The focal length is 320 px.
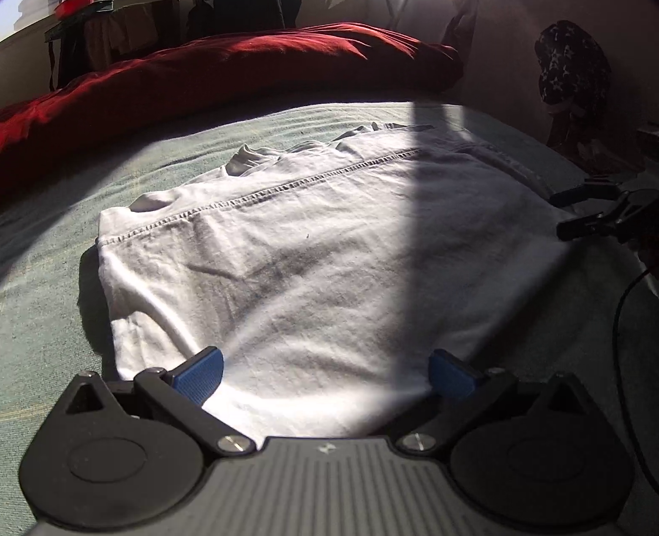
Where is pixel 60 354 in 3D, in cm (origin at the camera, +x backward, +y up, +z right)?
(-13.5, -5.1, -16.5)

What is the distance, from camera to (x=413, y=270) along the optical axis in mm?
192

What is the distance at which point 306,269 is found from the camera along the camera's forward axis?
18.7 cm

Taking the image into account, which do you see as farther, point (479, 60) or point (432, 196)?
point (479, 60)

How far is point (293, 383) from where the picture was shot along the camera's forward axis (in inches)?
5.41

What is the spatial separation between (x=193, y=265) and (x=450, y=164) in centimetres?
27.4

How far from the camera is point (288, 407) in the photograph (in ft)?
0.424

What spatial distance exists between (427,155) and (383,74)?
428mm

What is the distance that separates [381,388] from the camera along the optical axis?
13.9 centimetres

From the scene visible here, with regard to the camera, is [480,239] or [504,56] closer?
[480,239]

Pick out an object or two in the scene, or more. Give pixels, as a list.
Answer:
- green bedspread (34, 288)

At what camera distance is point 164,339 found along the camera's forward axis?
5.51 inches

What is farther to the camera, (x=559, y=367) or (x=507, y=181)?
(x=507, y=181)

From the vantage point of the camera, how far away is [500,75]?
128.5 centimetres

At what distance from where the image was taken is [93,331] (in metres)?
0.150

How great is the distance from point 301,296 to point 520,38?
1.810 metres

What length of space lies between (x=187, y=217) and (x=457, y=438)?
0.728 feet

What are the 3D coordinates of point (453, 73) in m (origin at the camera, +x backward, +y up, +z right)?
(-0.714, 0.549, 0.350)
